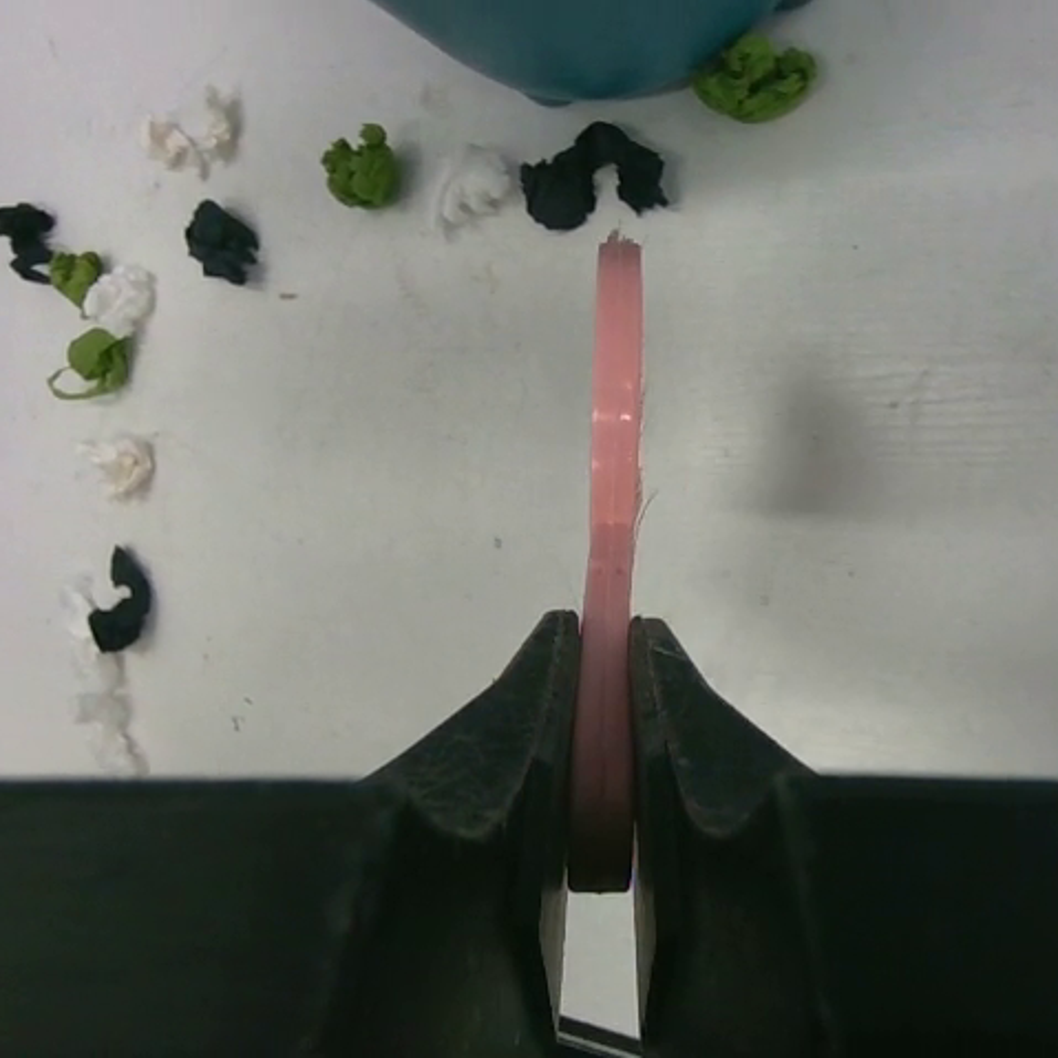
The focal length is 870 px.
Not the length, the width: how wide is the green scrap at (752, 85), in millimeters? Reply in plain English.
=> The real width of the green scrap at (752, 85) is roughly 40 millimeters.
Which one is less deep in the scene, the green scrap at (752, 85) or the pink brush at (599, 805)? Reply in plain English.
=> Depth-wise, of the green scrap at (752, 85) and the pink brush at (599, 805), the nearer is the pink brush.
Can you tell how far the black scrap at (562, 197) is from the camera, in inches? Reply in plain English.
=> From the lens, the black scrap at (562, 197) is about 15 inches away.
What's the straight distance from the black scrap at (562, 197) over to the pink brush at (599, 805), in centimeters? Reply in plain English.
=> The black scrap at (562, 197) and the pink brush at (599, 805) sit about 33 centimeters from each other.
